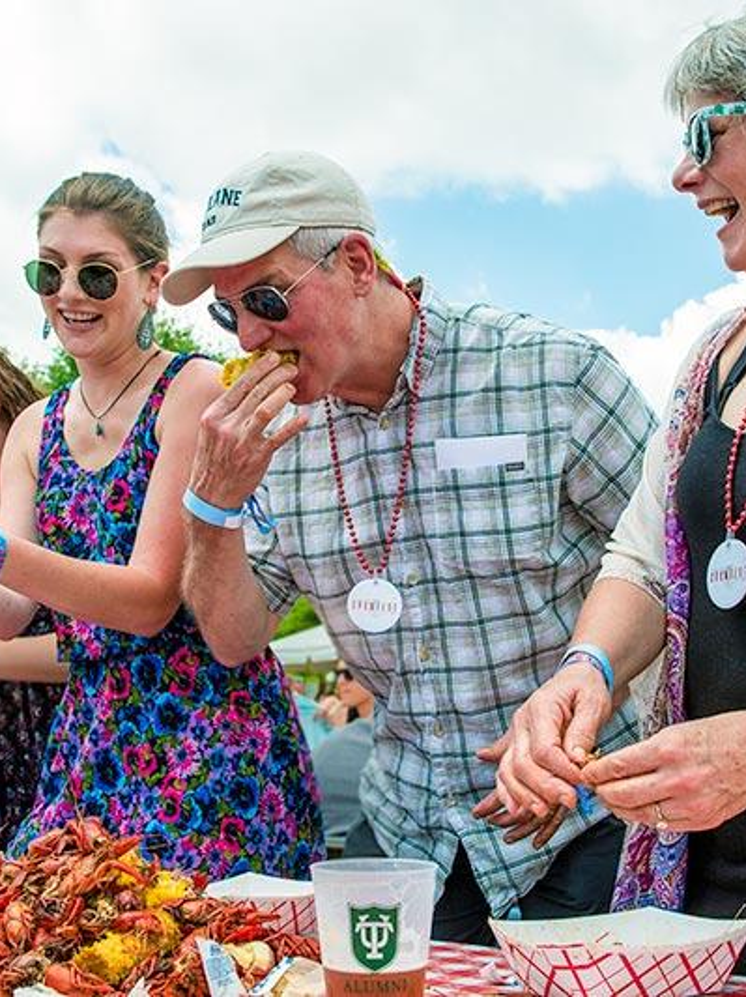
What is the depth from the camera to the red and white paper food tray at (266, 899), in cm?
191.0
